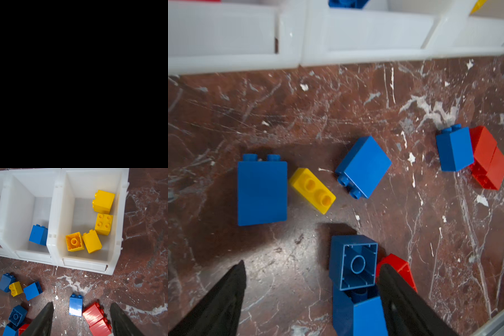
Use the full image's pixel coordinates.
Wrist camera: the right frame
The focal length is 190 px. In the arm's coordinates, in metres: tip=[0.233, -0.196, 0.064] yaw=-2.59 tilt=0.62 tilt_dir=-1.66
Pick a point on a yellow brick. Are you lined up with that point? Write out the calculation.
Yellow brick: pixel (312, 190)
Going straight down, the gripper lands at: (284, 239)
Offset right in the picture ~ 0.013 m
Offset up in the picture ~ 0.037 m
Picture right, in the arm's axes = (cos(yaw), sin(yaw)) = (cos(-2.59), sin(-2.59)) = (-0.852, -0.524)
Picture up, in the arm's axes = (-sin(yaw), cos(yaw)) = (0.524, -0.852)
Move = offset right * picture right + offset up * picture up = 0.013 * (-0.852, -0.524) + 0.037 * (0.524, -0.852) = (0.008, -0.038) m
Target = tip + move = (0.233, -0.196) + (0.008, -0.038) = (0.241, -0.234) m
Distance to move = sqrt(0.008**2 + (-0.038)**2) = 0.039 m
Lined up (within 0.02 m)? 0.039 >= 0.02, so no
